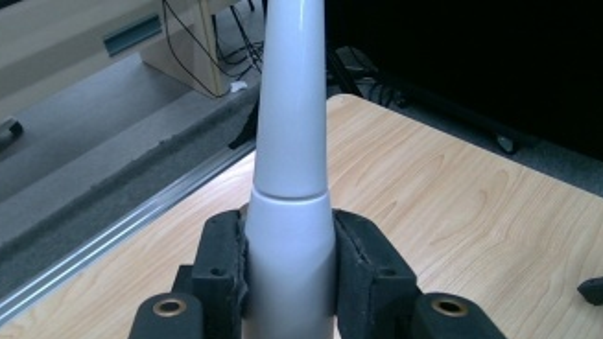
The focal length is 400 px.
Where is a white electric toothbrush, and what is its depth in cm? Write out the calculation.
Position in the image: (290, 229)
Edge pixels: (248, 220), (332, 222)
Size in the image = √((332 - 248)² + (222 - 220)²) = 84 px
Physical size ≈ 1.9 cm
Depth = focal length × physical size / size in the image = 400 × 1.9 / 84 = 9.0 cm
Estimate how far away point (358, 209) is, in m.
0.429
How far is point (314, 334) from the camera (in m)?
0.097
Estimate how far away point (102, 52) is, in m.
1.268
